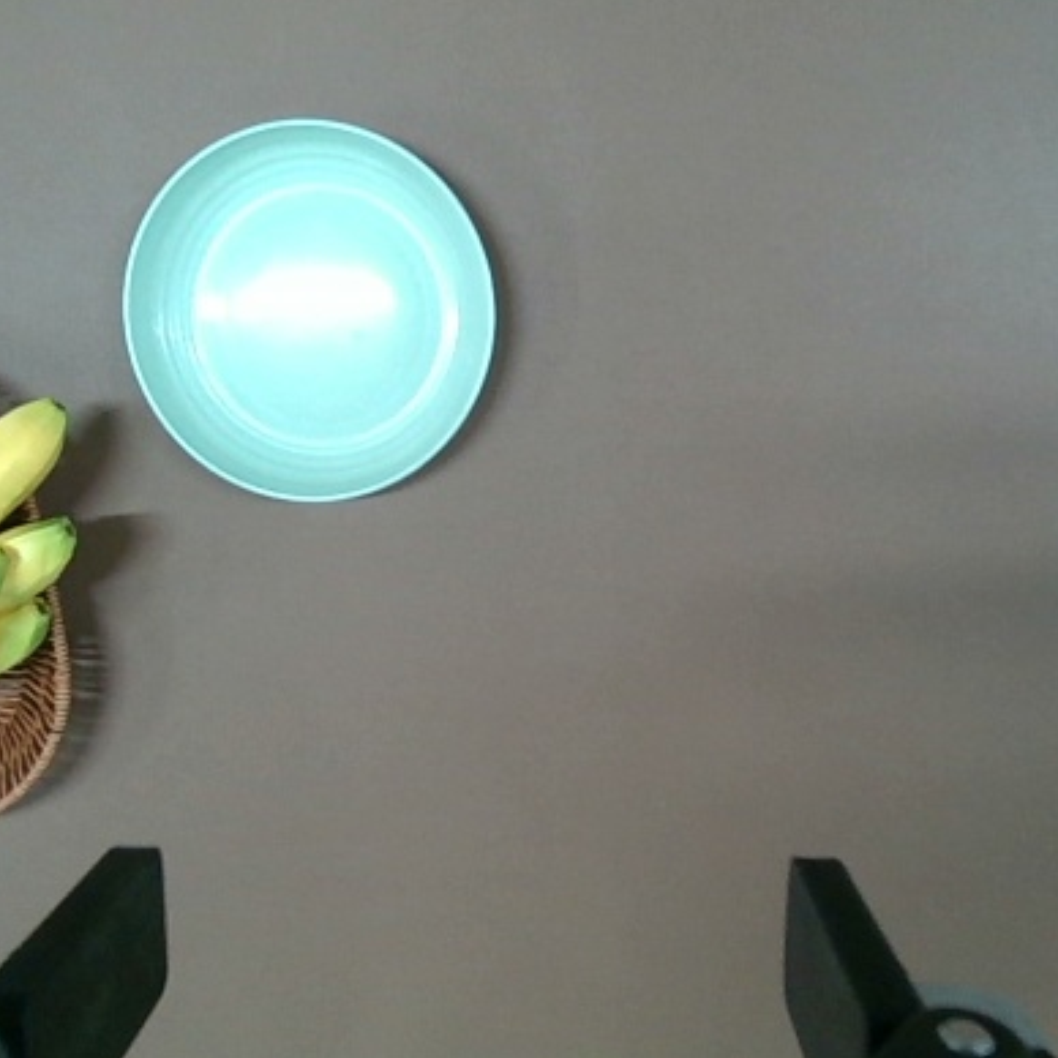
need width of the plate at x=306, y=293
roughly 19.7 cm
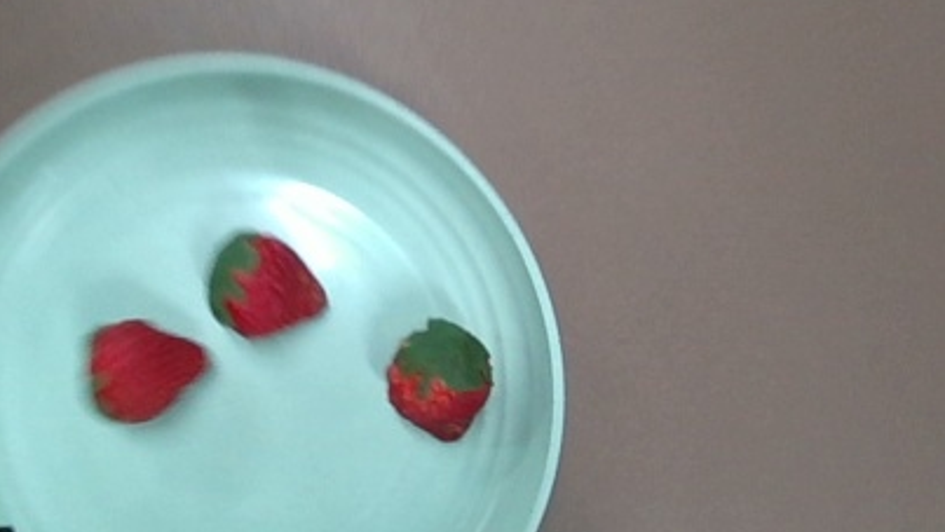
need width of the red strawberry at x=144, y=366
roughly 2.9 cm
